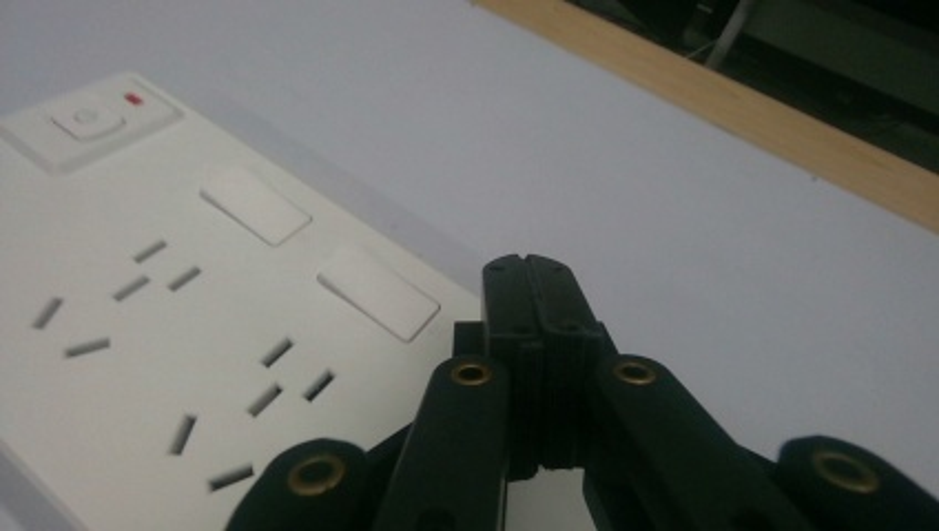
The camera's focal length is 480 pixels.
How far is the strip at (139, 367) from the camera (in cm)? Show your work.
Actual size ≈ 9.0 cm
Edges: (52, 501), (272, 167)
Size in pixels = √((272 - 52)² + (501 - 167)²) = 400 px
Depth = focal length × actual size / size in pixels = 480 × 9.0 / 400 = 10.8 cm
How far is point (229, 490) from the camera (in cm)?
9.0
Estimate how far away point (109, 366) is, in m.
0.100
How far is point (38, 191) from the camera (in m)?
0.123
